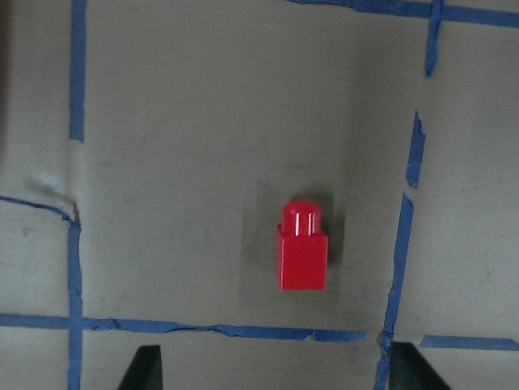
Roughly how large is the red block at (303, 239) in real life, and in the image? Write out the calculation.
Physical span ≈ 5.9 cm
Opposite edges: (303, 200), (303, 289)
Span in the image = 289 - 200 = 89 px
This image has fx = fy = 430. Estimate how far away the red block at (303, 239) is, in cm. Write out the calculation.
Depth = focal length * physical span / span in the image = 430 * 5.9 / 89 = 28.5 cm
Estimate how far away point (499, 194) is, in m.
0.317
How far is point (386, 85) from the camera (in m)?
0.299
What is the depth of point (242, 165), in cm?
30.5
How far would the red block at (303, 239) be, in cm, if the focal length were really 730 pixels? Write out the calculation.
Depth = focal length * physical span / span in the image = 730 * 5.9 / 89 = 48.4 cm
